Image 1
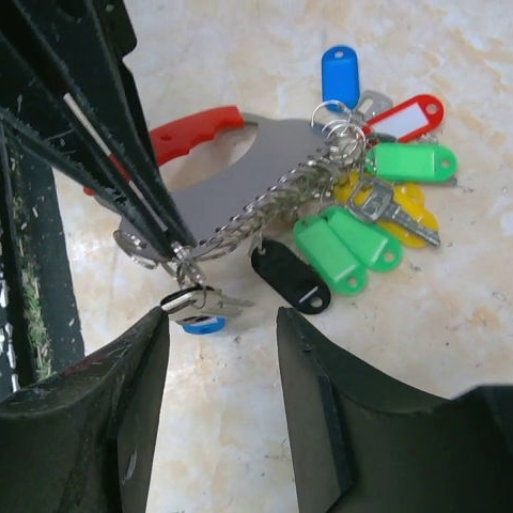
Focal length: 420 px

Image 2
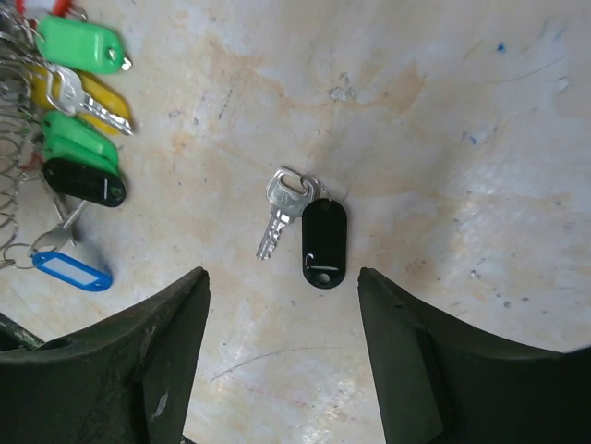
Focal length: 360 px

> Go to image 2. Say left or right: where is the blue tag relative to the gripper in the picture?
Left.
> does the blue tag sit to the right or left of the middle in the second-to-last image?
Right.
